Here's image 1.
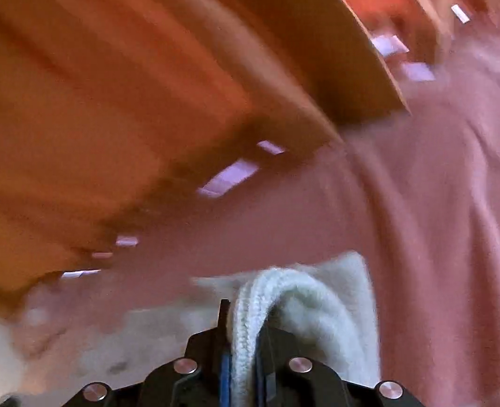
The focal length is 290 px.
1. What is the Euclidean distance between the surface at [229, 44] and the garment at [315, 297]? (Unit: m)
0.292
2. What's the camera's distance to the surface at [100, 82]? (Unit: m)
0.351
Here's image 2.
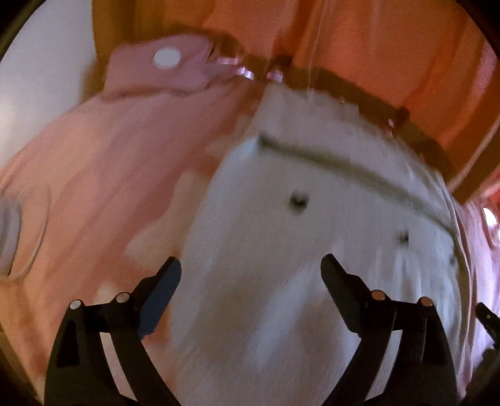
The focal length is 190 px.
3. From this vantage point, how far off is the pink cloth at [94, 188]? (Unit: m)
0.177
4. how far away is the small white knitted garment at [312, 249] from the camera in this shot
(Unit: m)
0.183
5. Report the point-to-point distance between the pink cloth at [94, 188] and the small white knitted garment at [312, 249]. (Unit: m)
0.257
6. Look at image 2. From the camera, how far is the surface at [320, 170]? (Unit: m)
0.246
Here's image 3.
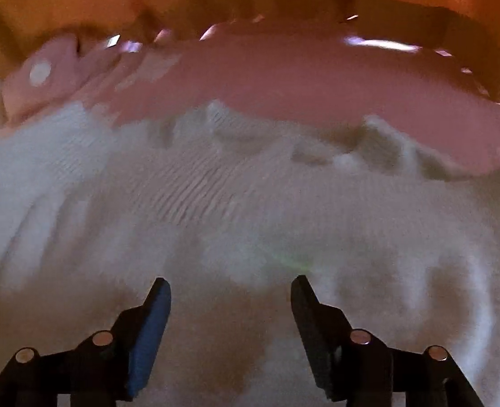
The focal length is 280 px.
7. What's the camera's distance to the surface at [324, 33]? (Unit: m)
0.347
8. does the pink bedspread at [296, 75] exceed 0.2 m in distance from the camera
yes
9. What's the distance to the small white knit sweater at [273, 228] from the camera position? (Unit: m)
0.176
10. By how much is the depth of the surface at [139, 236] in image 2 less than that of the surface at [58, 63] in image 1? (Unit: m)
0.149
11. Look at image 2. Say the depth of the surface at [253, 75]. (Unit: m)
0.377
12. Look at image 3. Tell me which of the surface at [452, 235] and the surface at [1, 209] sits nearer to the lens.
surface at [452, 235]
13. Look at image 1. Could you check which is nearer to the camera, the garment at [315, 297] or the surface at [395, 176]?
garment at [315, 297]
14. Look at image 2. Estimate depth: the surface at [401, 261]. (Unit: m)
0.189
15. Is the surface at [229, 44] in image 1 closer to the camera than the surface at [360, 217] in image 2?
no
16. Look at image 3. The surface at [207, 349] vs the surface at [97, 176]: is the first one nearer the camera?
yes
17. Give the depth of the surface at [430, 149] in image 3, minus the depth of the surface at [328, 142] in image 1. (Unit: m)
-0.180
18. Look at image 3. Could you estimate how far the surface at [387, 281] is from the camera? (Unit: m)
0.142
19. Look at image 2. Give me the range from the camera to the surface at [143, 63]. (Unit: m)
0.248
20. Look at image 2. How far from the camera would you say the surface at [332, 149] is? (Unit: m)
0.277
